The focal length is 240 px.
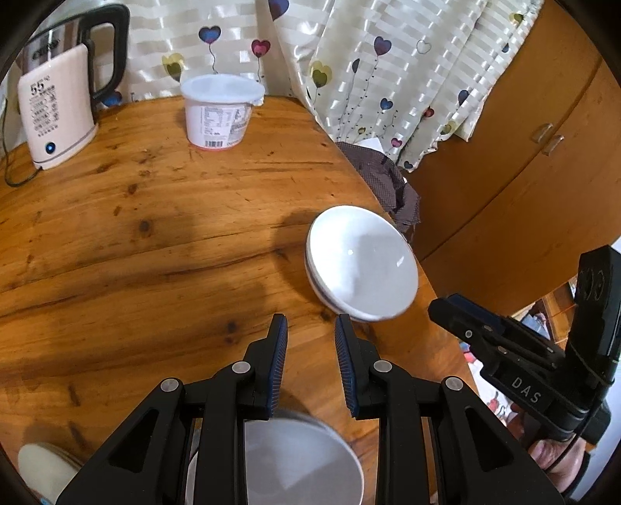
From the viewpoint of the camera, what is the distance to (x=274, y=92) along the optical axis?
48.5cm

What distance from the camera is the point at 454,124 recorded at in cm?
62.6

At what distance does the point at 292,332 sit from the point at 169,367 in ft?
0.375

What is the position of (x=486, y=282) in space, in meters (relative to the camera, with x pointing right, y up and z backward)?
(0.687, -0.084, -0.732)

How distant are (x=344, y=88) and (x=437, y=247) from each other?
2.365ft

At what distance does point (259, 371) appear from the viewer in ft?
0.259

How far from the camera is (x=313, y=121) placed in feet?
1.437

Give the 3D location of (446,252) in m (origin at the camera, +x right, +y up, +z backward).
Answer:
(0.572, 0.034, -0.869)

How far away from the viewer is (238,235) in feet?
0.791

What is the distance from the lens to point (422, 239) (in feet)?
3.154

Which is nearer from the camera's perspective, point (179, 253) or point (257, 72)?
point (179, 253)

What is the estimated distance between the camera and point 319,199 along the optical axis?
1.014 feet

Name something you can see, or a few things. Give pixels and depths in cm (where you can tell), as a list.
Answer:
- wooden table [136, 241]: 19.5 cm
- stacked white bowls [361, 264]: 24.1 cm
- lidded tub [219, 113]: 24.0 cm
- kettle [58, 105]

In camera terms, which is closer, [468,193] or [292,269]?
[292,269]

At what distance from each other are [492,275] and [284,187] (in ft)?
2.771

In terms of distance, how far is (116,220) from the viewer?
19.5 cm

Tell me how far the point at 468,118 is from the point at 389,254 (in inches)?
30.97
